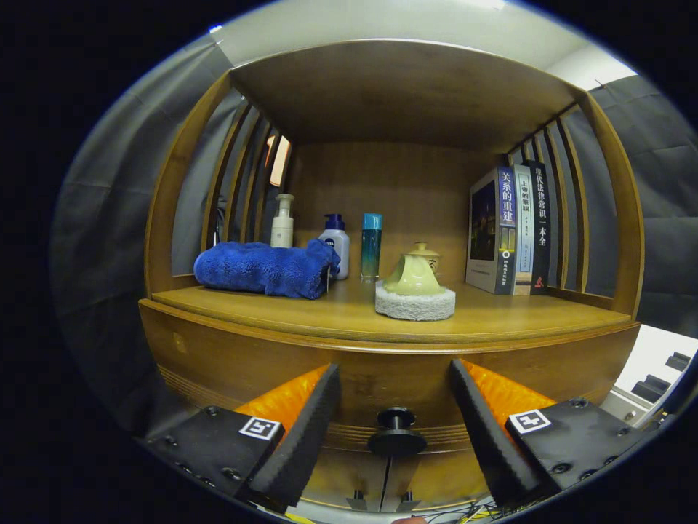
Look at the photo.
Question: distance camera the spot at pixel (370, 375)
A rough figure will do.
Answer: about 14 centimeters

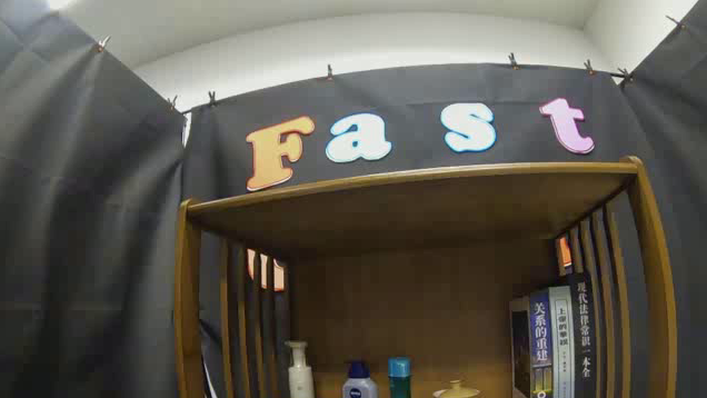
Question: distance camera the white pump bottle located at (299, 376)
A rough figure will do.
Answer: about 58 centimeters

